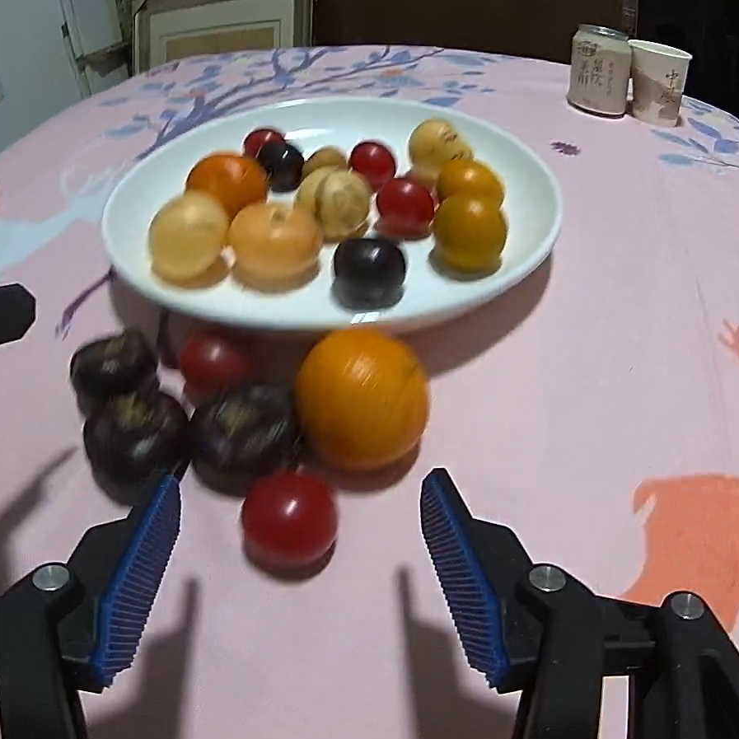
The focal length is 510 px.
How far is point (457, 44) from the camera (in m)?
1.118
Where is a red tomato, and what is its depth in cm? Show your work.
Pixel: (287, 516)
Opposite edges: (241, 520), (337, 520)
Span in the image = 337 − 241 = 96 px
Actual span ≈ 2.9 cm
Distance from the camera = focal length × actual span / span in the image = 510 × 2.9 / 96 = 15.4 cm
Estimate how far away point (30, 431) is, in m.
0.206
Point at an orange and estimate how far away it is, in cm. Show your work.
Pixel: (361, 385)
Opposite edges: (354, 327), (369, 469)
Span in the image = √((369 − 354)² + (469 − 327)²) = 143 px
Actual span ≈ 4.8 cm
Distance from the camera = focal length × actual span / span in the image = 510 × 4.8 / 143 = 17.1 cm
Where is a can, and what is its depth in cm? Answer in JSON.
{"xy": [603, 58], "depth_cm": 37.3}
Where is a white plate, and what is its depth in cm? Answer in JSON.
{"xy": [310, 121], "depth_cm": 35.8}
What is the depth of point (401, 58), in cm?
56.6
